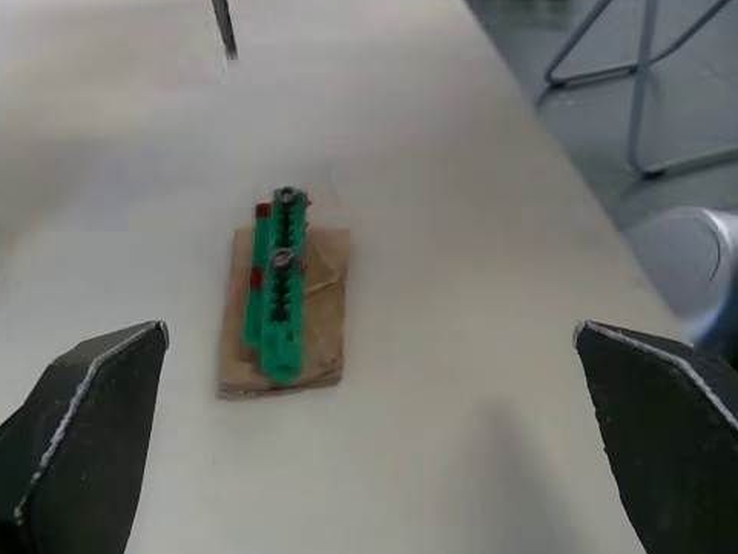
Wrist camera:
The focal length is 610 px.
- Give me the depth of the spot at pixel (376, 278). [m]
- Roughly 0.149 m.
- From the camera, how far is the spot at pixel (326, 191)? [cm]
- 17.1 cm or so.
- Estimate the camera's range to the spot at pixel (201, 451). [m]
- Depth: 0.117 m.
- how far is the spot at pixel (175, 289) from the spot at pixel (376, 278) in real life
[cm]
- Around 4.9 cm.
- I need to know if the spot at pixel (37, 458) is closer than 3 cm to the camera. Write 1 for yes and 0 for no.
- 0
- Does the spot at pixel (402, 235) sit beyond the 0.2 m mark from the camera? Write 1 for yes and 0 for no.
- 0
